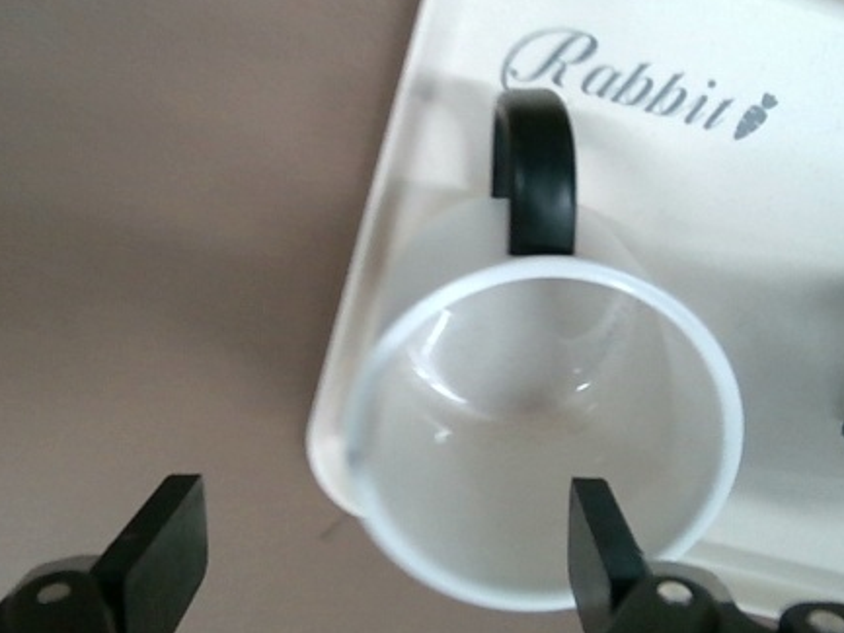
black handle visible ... Yes
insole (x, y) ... Insole not visible
